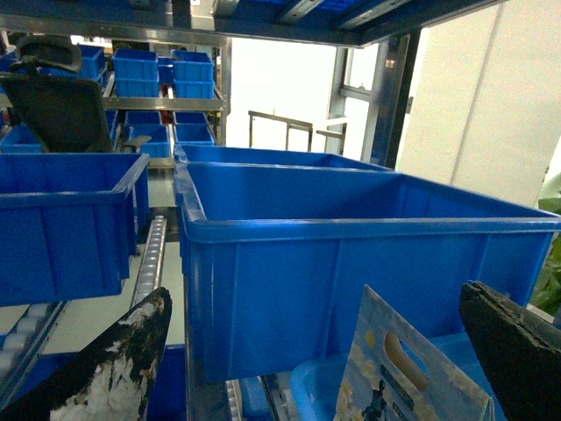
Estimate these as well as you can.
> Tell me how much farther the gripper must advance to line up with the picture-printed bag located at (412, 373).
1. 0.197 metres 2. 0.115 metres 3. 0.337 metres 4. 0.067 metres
4
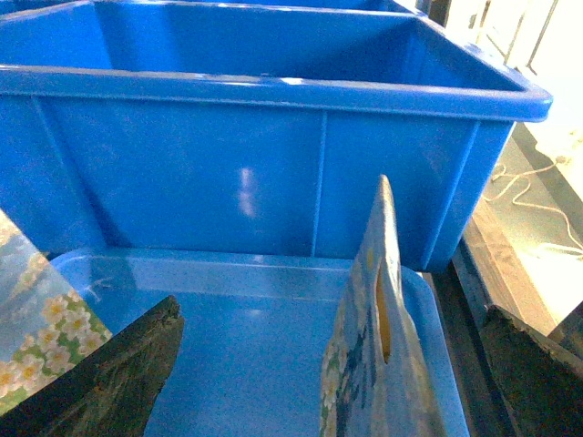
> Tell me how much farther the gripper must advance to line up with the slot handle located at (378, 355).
0.013 metres.
